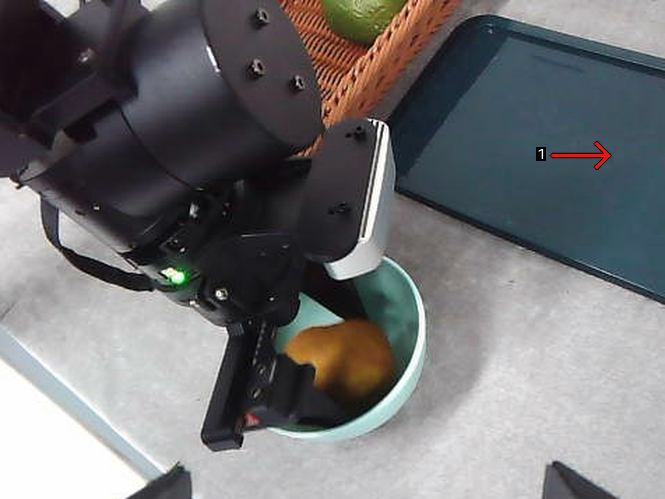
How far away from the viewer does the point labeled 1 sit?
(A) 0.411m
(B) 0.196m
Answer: A
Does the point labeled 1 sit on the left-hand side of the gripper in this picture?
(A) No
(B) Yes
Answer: A
